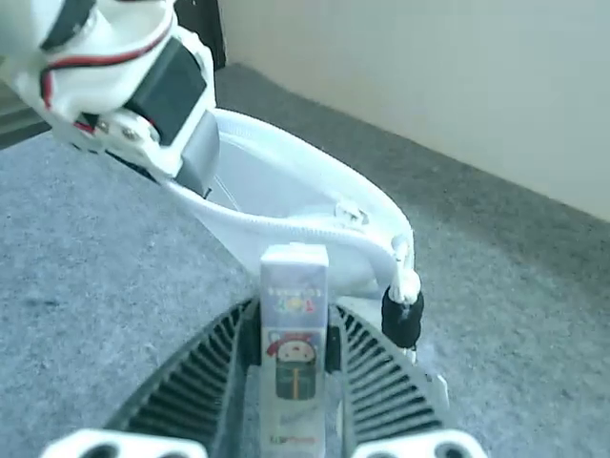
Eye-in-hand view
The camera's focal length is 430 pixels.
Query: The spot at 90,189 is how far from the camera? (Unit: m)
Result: About 0.481m
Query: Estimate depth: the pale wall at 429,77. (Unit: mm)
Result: About 484mm
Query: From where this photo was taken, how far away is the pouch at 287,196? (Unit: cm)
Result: About 19.3cm
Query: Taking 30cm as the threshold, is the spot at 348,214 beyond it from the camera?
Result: No
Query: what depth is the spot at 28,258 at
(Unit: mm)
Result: About 404mm
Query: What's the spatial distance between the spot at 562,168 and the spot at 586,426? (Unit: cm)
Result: About 25.1cm
